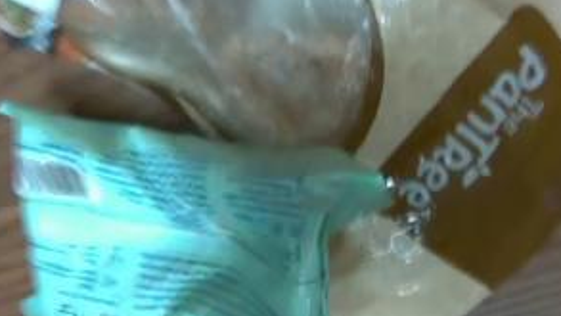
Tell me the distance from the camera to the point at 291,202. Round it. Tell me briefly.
The point at 291,202 sits about 15 cm away.
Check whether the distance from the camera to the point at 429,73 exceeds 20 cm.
No
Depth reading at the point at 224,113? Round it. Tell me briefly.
Estimated at 18 cm.
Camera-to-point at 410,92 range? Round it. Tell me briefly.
That's 17 cm.
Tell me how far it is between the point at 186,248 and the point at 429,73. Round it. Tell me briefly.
Best guess: 8 cm.
